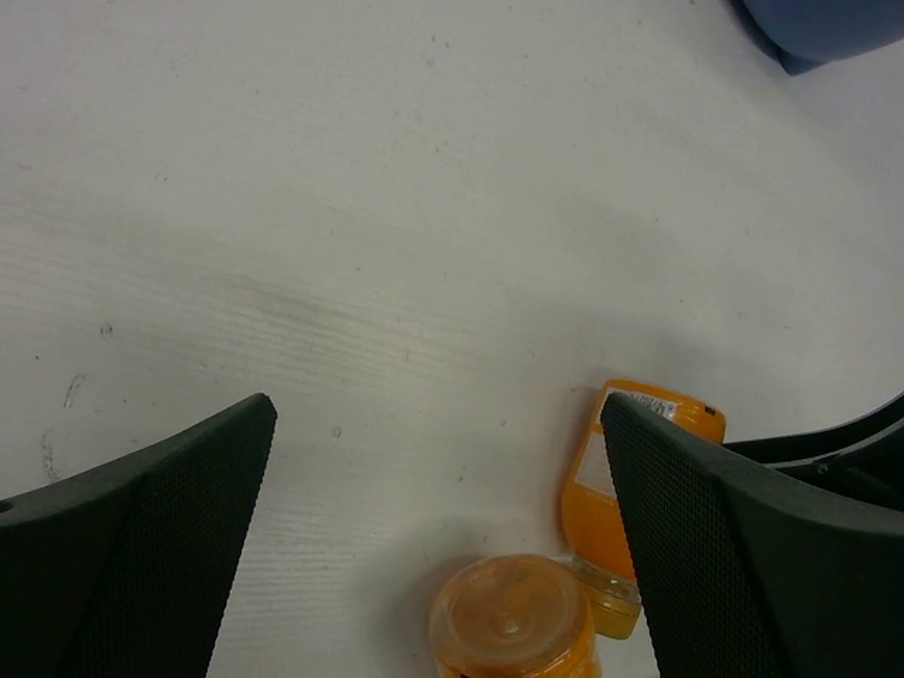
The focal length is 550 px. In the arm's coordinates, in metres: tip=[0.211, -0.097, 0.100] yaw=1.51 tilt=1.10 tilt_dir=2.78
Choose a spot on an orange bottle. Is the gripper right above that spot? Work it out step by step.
Orange bottle: pixel (591, 519)
Where the gripper would land: (324, 435)
Error right in the picture ≈ 0.119 m
Error up in the picture ≈ -0.038 m
Picture right, in the arm's axes = (cos(yaw), sin(yaw)) = (cos(1.51), sin(1.51)) = (0.061, 0.998)
Picture up, in the arm's axes = (-sin(yaw), cos(yaw)) = (-0.998, 0.061)
Move = error right × picture right + error up × picture up = 0.119 × (0.061, 0.998) + (-0.038) × (-0.998, 0.061) = (0.045, 0.116) m
Target = tip + move = (0.211, -0.097) + (0.045, 0.116) = (0.256, 0.019) m
Length of the move = √(0.045² + 0.116²) = 0.124 m
Lined up (within 0.02 m)? 0.124 ≥ 0.02, so no
